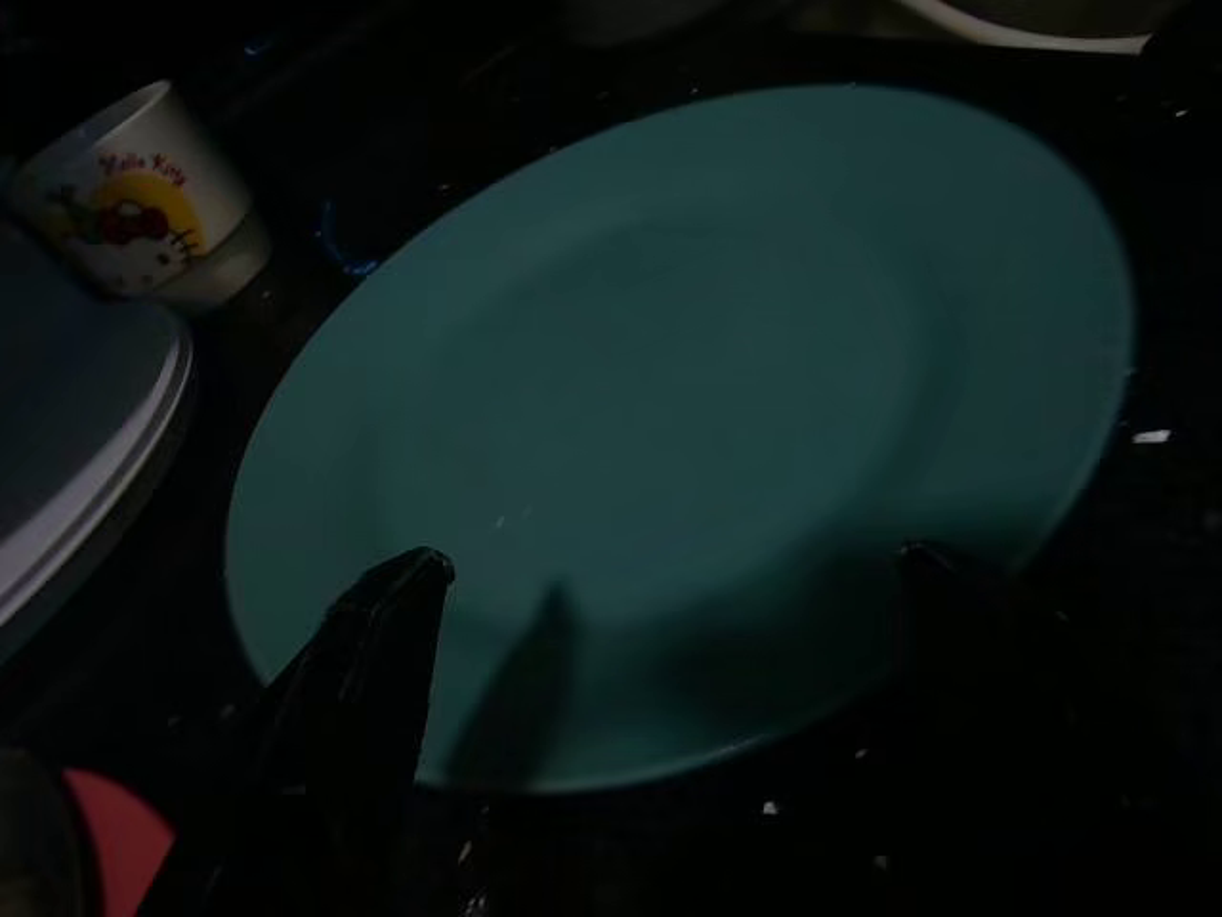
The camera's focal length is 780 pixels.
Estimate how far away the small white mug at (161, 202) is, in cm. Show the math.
Real size ≈ 8.1 cm
Opposite edges: (76, 267), (222, 158)
Size in the image = √((222 - 76)² + (267 - 158)²) = 182 px
Depth = focal length × real size / size in the image = 780 × 8.1 / 182 = 34.7 cm
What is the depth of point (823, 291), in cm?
18.6
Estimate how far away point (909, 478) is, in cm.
14.0
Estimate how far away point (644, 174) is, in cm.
24.2
